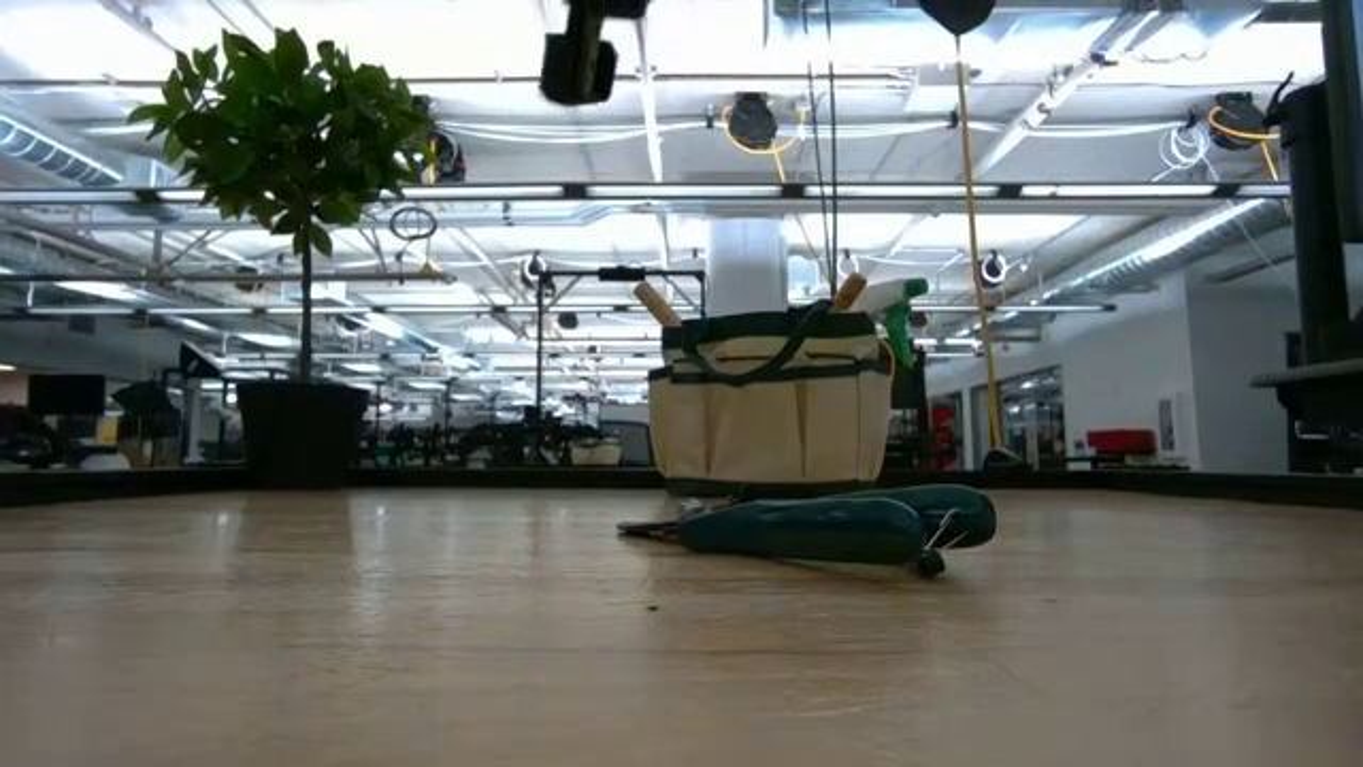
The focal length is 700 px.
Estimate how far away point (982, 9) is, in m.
0.316
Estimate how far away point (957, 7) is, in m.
0.310
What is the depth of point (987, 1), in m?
0.310
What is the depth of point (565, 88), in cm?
36.8
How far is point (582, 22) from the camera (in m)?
0.376
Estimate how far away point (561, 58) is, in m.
0.362
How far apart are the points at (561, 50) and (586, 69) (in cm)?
2.9
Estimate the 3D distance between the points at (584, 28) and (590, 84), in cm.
2.8
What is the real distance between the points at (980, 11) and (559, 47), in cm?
20.5
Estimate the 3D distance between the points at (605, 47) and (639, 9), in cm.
3.6
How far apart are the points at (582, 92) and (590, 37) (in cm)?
2.9
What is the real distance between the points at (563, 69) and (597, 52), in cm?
3.2
